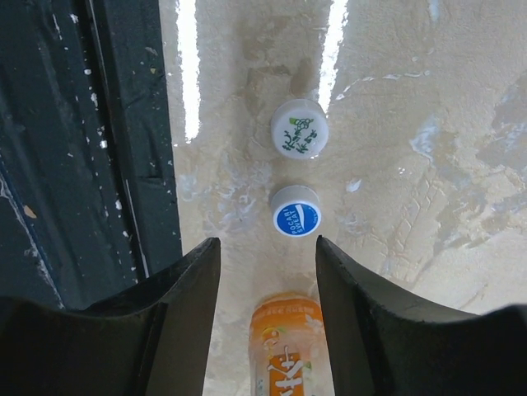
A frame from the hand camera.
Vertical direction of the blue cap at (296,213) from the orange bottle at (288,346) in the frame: up
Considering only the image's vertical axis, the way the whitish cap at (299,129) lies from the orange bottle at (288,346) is up.
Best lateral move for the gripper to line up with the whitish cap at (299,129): right.
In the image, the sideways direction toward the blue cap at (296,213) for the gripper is right.
